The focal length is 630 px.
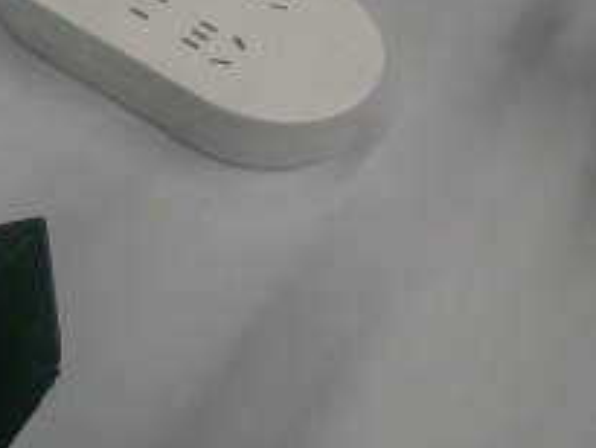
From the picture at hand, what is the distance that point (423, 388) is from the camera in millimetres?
223

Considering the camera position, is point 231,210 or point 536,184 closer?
point 231,210

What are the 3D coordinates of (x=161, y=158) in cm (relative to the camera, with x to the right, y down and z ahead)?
(-5.4, -2.6, 24.8)

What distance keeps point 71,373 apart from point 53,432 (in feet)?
0.06

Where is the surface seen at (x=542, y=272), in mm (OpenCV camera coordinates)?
(101, 20, 260)

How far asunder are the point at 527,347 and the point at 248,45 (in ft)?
0.52

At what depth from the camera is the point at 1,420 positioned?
0.07 meters

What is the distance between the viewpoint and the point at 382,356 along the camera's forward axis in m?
0.23

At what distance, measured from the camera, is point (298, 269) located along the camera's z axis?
0.24 m

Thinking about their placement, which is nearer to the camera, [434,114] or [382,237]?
[382,237]

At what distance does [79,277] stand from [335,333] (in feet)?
0.30

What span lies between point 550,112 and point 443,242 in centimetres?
11.0

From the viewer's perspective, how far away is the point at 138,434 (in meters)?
0.19

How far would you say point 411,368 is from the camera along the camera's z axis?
22.6 cm

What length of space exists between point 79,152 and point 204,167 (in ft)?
0.16

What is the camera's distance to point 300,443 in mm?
204

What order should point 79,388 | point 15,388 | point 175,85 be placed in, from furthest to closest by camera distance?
1. point 175,85
2. point 79,388
3. point 15,388

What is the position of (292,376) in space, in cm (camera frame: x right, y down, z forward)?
(-0.2, 5.1, 21.4)

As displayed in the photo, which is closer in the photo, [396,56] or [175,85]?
[175,85]

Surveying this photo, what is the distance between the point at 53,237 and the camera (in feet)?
0.73

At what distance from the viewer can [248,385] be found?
21.0 centimetres

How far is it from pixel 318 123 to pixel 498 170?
97 mm

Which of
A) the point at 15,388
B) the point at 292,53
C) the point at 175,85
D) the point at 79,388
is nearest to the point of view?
the point at 15,388
